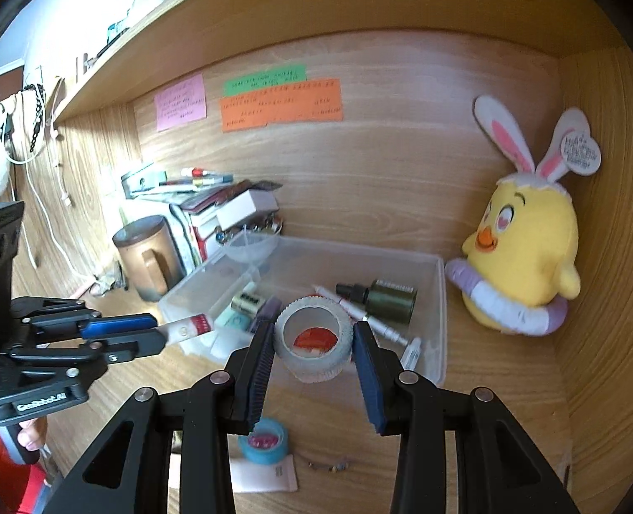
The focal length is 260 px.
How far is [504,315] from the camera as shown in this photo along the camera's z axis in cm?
18.2

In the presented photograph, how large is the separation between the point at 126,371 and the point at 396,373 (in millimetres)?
314

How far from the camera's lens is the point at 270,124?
0.356 meters

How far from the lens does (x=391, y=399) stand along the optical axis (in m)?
0.067

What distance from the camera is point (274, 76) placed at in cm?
31.0

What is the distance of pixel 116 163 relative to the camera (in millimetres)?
408

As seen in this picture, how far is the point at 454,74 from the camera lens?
0.757 ft

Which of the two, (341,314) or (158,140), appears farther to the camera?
(158,140)

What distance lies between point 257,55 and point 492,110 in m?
0.331

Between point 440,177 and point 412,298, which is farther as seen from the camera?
point 440,177

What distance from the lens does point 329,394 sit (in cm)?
21.1

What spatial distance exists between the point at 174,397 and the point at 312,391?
0.174 metres

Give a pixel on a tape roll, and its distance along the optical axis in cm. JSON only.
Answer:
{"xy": [314, 337], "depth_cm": 11.7}

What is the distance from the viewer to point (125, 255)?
0.946 feet

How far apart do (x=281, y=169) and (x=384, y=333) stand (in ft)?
0.941

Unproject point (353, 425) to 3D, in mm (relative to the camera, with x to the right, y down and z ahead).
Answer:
(32, 142, 183)

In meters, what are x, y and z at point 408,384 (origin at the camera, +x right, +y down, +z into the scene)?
(0.029, 0.039, 0.069)
